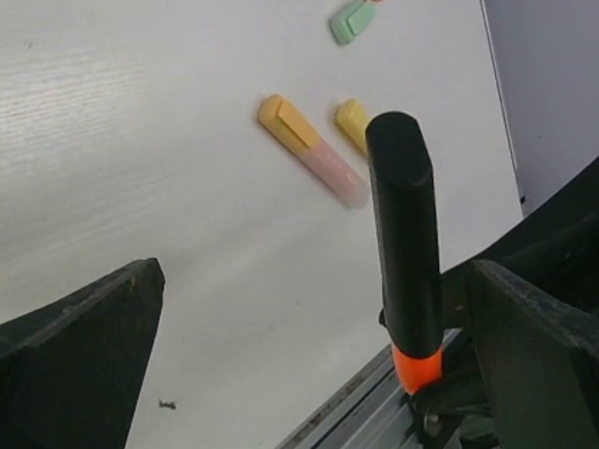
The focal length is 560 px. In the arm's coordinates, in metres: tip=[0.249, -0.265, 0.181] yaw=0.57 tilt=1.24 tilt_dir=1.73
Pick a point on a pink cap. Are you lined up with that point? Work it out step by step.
Pink cap: pixel (323, 158)
Where the gripper would land if lowered straight down: (313, 269)
Offset right in the picture ≈ 0.179 m
Offset up in the picture ≈ 0.092 m
Picture right, in the arm's axes = (cos(yaw), sin(yaw)) = (cos(0.57), sin(0.57)) = (0.842, 0.540)
Picture up, in the arm's axes = (-sin(yaw), cos(yaw)) = (-0.540, 0.842)
Move = offset right · picture right + offset up · picture up = 0.179 · (0.842, 0.540) + 0.092 · (-0.540, 0.842) = (0.101, 0.174) m
Goal = tip + move = (0.249, -0.265) + (0.101, 0.174) = (0.350, -0.091) m
Distance to move = √(0.101² + 0.174²) = 0.201 m
Lined up (within 0.02 m)? 0.201 ≥ 0.02, so no
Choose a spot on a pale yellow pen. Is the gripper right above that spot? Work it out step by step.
Pale yellow pen: pixel (278, 114)
Where the gripper would land if lowered straight down: (313, 269)
Offset right in the picture ≈ 0.133 m, after correcting for the viewing angle (in raw pixels, the point is left of the landing spot)
Offset up in the picture ≈ 0.112 m
Picture right, in the arm's axes = (cos(yaw), sin(yaw)) = (cos(0.57), sin(0.57)) = (0.842, 0.540)
Picture up, in the arm's axes = (-sin(yaw), cos(yaw)) = (-0.540, 0.842)
Move = offset right · picture right + offset up · picture up = 0.133 · (0.842, 0.540) + 0.112 · (-0.540, 0.842) = (0.052, 0.166) m
Goal = tip + move = (0.249, -0.265) + (0.052, 0.166) = (0.301, -0.099) m
Distance to move = √(0.052² + 0.166²) = 0.174 m
Lined up (within 0.02 m)? 0.174 ≥ 0.02, so no
